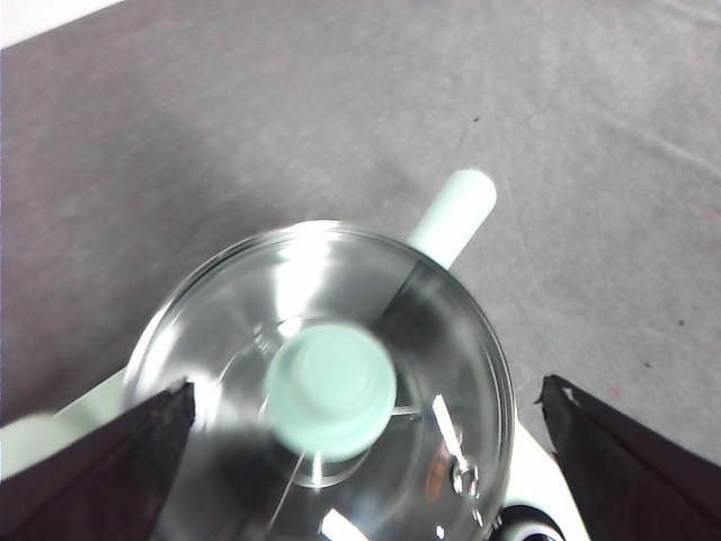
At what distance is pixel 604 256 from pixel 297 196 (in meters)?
0.257

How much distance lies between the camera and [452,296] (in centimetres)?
23.1

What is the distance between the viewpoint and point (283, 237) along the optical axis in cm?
23.0

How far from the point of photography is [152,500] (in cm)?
10.4

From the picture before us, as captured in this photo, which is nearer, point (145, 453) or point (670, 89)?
point (145, 453)

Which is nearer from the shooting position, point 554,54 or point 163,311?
point 163,311

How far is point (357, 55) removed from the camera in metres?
0.478

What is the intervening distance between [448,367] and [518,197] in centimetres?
25.4

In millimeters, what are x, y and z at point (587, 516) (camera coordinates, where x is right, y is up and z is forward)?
(43, -49, 102)

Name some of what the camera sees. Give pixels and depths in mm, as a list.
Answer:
- knob (329, 389): 170 mm

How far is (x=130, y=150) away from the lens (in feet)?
1.322

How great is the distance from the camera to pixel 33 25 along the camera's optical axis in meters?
0.430

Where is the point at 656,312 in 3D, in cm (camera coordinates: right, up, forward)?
(22.9, -3.3, 41.1)

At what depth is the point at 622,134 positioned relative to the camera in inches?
19.00

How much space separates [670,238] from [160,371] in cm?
42.2

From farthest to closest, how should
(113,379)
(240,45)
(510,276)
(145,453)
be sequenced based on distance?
1. (240,45)
2. (510,276)
3. (113,379)
4. (145,453)

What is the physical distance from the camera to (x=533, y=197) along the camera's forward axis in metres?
0.440

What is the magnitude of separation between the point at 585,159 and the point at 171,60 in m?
0.375
